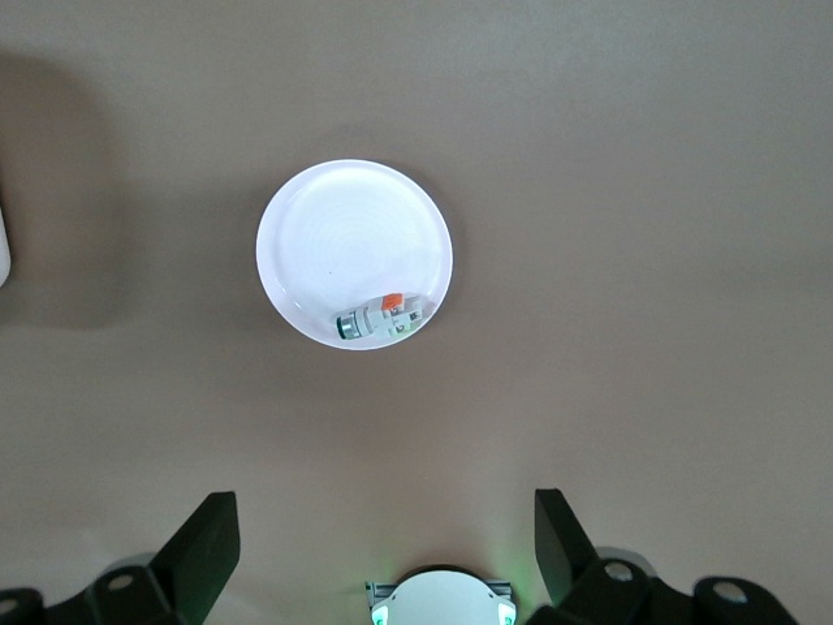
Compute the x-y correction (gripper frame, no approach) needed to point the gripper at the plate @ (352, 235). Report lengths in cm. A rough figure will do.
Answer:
left by 5 cm, then up by 10 cm
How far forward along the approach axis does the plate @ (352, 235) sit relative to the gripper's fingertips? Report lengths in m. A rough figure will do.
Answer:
0.32 m
